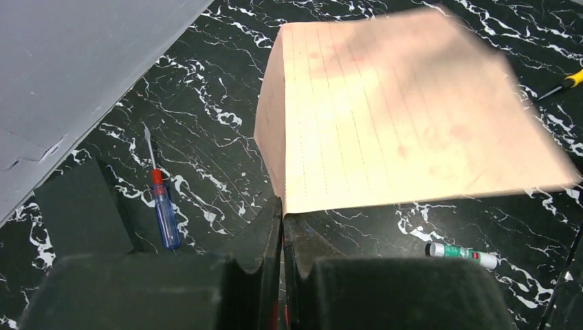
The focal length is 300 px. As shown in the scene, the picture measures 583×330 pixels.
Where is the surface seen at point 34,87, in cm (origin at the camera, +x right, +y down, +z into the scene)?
(-34.6, -11.0, 40.2)

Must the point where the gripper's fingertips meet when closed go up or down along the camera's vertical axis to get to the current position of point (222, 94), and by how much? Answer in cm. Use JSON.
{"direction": "up", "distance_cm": 14.1}

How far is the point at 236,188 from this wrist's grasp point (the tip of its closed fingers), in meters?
0.309

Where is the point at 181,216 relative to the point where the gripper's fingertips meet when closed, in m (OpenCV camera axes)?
(-0.153, 0.055, 0.290)

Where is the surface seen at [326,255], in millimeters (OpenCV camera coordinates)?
(11, 23, 80)

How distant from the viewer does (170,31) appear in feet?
1.721

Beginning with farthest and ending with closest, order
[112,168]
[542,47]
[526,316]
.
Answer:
[542,47] → [112,168] → [526,316]

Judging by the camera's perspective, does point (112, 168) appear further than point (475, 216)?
Yes

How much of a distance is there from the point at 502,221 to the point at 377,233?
0.183 meters

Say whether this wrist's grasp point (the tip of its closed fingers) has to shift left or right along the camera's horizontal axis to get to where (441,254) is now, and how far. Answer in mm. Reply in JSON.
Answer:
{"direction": "right", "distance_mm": 212}

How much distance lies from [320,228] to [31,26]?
45.3 cm

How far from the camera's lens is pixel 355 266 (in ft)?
0.112

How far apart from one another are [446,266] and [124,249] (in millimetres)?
452

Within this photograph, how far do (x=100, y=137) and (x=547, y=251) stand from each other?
27.31 inches

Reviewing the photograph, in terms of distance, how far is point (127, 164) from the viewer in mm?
467

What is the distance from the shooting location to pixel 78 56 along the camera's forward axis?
0.426 meters

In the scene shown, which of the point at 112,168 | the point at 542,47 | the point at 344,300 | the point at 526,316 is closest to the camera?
the point at 344,300

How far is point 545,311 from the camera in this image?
38.9cm

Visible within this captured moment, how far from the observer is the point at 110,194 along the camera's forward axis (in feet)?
1.402

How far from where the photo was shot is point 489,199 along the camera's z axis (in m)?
0.433

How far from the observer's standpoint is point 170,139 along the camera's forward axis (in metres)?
0.477

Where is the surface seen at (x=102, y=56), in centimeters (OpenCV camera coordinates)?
(-28.5, -17.2, 45.5)

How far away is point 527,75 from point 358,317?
2.081ft

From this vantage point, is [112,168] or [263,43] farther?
[263,43]

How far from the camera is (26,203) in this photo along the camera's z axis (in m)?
0.453

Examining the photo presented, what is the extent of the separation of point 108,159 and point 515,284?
0.625 m

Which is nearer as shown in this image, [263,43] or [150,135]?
[150,135]
